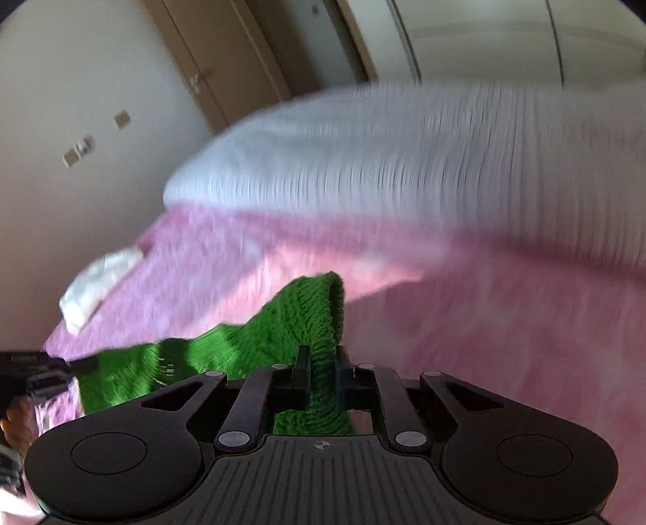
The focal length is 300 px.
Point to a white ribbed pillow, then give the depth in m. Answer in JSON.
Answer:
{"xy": [404, 154], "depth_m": 0.390}

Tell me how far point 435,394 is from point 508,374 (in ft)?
0.738

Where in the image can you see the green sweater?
[259, 343]

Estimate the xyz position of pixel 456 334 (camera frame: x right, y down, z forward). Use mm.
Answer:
(141, 53, 295)

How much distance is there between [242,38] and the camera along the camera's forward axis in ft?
5.288

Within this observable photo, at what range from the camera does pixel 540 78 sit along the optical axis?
92.7cm

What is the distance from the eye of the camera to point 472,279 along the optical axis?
33.1 centimetres

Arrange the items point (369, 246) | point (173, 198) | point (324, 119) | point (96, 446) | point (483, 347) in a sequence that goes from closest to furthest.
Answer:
point (96, 446) < point (483, 347) < point (369, 246) < point (324, 119) < point (173, 198)

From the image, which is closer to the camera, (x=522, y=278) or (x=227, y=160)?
(x=522, y=278)

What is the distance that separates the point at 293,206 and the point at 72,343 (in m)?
0.772

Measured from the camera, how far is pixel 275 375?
9.5 centimetres

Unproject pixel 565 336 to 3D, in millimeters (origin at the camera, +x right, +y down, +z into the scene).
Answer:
(246, 52, 230)

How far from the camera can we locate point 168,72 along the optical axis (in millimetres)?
1398

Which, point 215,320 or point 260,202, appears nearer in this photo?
point 215,320

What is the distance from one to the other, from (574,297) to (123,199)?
6.826ft

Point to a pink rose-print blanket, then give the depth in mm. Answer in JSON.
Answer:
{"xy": [505, 331], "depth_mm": 270}

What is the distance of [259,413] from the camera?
6.9cm

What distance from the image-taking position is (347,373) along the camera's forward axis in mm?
102

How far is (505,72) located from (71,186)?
2504 mm

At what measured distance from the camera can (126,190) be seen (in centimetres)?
153.6
